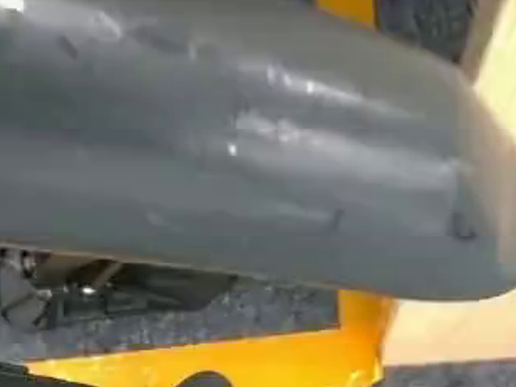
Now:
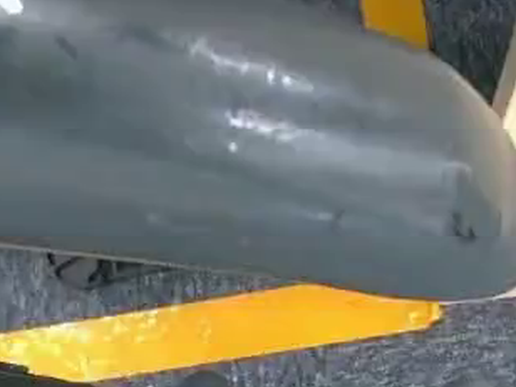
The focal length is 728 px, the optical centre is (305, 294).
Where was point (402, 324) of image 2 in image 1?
[344, 383]
